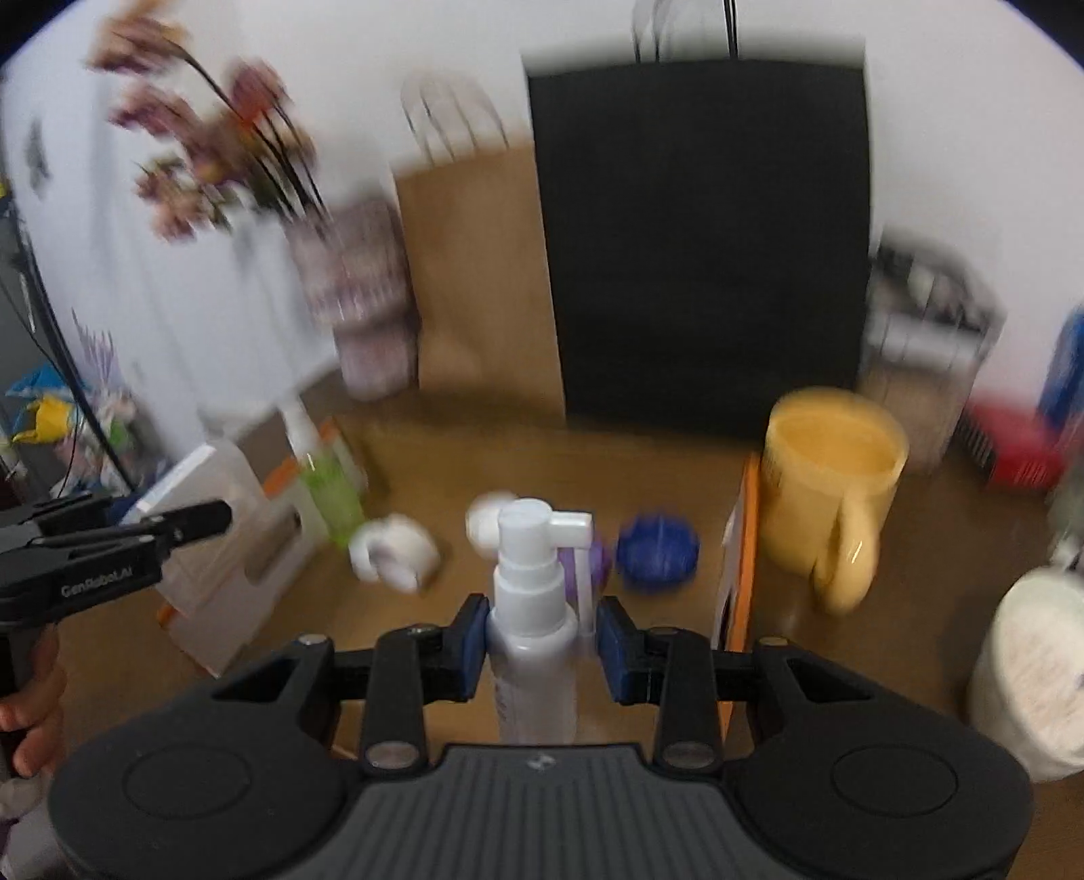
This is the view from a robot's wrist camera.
Find the true width of the blue lid. (in inches) Leave out the unit.
Answer:
2.2
Which is farther away in this picture, the yellow mug or the white spray bottle at (532, 622)?
Answer:
yellow mug
distance the white spray bottle at (532, 622) and the green spray bottle at (325, 488)
(in inches) Leave out the unit.
Answer:
11.1
